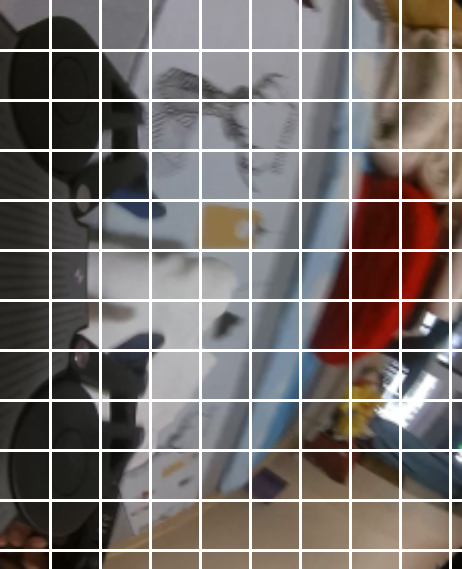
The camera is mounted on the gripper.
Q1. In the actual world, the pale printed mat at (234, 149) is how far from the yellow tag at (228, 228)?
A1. 0.106 m

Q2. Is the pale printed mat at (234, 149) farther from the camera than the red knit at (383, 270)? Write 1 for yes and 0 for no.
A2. 0

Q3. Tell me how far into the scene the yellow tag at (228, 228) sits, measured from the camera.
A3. 0.355 m

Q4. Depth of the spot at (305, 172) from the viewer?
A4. 0.429 m

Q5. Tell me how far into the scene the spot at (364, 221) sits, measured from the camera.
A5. 0.617 m

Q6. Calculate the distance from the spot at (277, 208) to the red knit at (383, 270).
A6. 0.370 m

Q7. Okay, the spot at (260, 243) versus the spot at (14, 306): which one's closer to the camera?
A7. the spot at (14, 306)

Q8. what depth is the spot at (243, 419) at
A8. 0.719 m

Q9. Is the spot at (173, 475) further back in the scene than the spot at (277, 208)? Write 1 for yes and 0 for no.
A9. 1

